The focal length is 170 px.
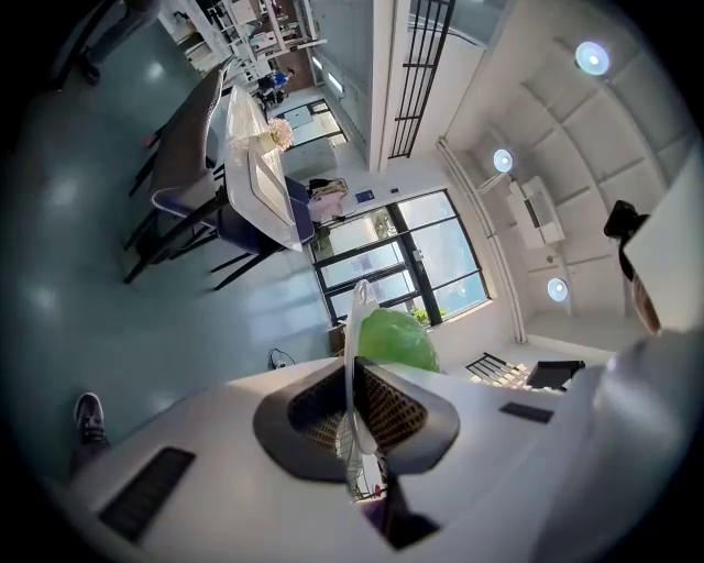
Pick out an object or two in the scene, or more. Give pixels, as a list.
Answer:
- vegetable [398,340]

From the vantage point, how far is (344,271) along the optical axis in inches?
167.40

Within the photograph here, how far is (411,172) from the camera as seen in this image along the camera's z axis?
4.053 m

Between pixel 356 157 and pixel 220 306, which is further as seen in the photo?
pixel 356 157

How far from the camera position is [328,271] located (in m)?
4.261

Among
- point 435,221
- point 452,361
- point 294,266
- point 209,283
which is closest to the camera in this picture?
point 209,283

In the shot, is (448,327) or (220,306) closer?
(220,306)

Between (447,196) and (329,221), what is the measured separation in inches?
139.51

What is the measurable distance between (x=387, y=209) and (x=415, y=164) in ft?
5.431

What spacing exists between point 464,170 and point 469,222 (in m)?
1.433

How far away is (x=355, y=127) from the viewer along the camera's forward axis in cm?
393.7

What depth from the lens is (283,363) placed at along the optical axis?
1.526 m

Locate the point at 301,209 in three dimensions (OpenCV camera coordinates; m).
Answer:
(-0.358, -0.503, 1.147)

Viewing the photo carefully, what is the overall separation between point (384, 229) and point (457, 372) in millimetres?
4058

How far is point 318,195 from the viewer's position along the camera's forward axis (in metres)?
3.604

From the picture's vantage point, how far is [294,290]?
2.600m

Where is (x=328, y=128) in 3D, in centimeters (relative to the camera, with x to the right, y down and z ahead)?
(-74.9, -502.7, 444.1)

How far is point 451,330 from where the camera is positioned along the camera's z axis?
12.065 ft
